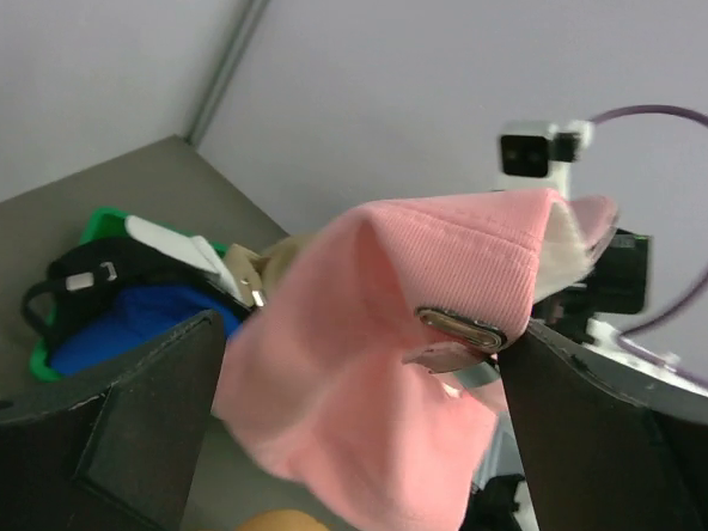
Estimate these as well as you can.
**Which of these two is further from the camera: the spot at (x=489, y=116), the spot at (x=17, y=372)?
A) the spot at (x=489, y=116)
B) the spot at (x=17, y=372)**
A

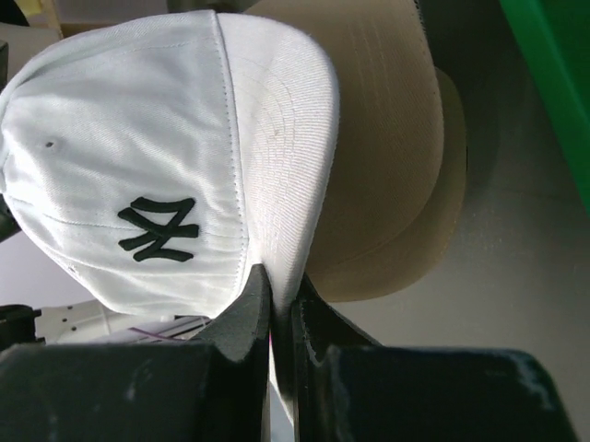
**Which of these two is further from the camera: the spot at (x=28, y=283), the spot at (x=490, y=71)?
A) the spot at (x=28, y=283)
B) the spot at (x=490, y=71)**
A

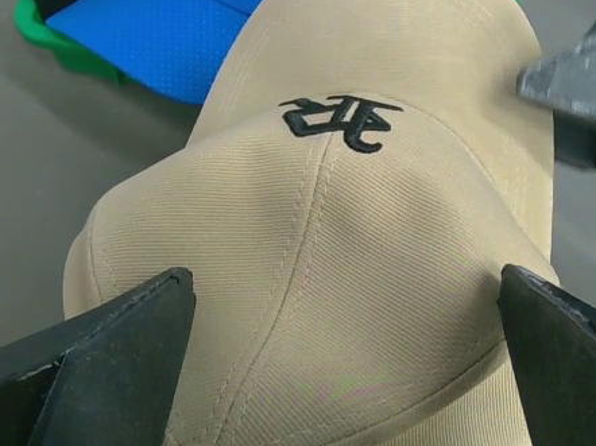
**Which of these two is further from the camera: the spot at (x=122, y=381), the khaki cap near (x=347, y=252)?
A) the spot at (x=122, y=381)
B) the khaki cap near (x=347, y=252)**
B

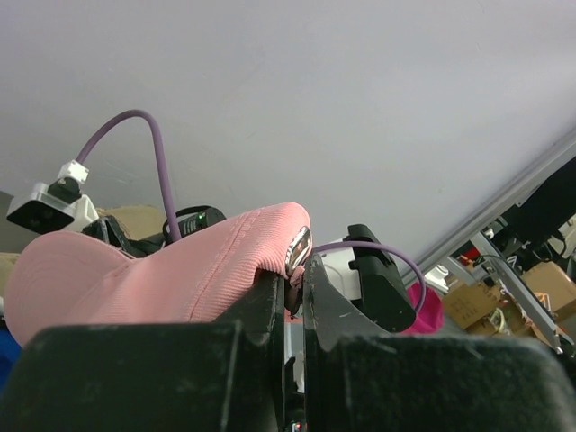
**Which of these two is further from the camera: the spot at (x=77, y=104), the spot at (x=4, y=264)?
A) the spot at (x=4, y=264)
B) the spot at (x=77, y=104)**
B

